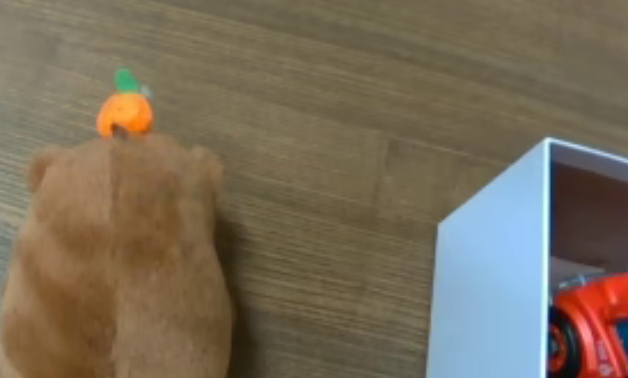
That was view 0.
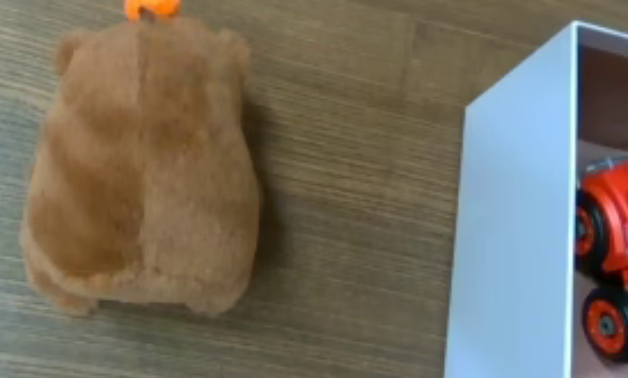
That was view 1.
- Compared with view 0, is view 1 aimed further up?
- No
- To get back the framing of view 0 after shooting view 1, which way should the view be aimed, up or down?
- Up
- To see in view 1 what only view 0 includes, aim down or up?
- Up
